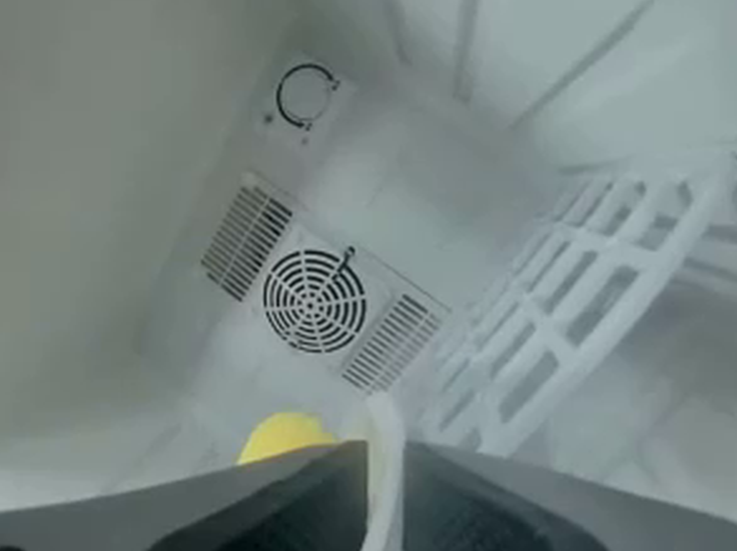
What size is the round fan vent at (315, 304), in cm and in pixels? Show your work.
Actual span: about 8.1 cm
Edge pixels: (315, 250), (315, 353)
Span in the image = 353 - 250 = 103 px
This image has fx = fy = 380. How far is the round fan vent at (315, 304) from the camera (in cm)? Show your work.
Depth = focal length * actual span / span in the image = 380 * 8.1 / 103 = 29.9 cm
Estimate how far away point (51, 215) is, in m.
0.173
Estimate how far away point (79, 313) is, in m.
0.239
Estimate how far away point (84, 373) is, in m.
0.270
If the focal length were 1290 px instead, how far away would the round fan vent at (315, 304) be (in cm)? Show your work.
Depth = focal length * actual span / span in the image = 1290 * 8.1 / 103 = 101.4 cm
